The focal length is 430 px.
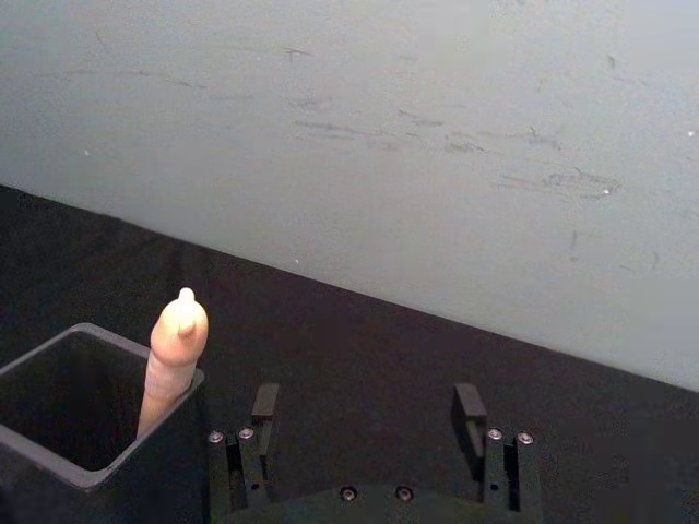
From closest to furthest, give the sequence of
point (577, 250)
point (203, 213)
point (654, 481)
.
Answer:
point (654, 481) < point (577, 250) < point (203, 213)

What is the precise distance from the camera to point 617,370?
1.218 feet

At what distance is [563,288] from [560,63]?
0.608ft

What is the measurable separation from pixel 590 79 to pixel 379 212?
197mm

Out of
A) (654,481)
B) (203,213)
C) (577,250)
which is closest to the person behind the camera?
(654,481)

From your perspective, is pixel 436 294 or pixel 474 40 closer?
pixel 474 40

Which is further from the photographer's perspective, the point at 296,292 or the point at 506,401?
the point at 296,292

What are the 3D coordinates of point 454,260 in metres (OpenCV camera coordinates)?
(0.101, -0.002, 0.404)

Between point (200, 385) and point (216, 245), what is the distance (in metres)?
0.358

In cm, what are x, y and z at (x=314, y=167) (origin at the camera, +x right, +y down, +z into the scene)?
(-3.2, -9.1, 41.5)

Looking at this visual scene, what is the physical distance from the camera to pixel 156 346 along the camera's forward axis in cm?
13.2

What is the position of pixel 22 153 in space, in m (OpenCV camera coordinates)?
(-0.420, -0.141, 0.552)

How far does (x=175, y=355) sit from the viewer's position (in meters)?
0.132

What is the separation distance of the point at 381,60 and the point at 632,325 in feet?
1.027

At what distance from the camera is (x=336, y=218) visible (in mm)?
429

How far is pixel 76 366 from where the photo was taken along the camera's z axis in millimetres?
172

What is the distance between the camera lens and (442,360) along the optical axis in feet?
1.201

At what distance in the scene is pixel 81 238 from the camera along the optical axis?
476 millimetres

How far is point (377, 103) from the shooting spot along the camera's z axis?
36.7 cm

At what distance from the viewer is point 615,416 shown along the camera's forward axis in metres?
0.328

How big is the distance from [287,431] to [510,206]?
25.3cm

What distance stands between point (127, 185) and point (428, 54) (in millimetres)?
377

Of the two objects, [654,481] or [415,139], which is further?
[415,139]
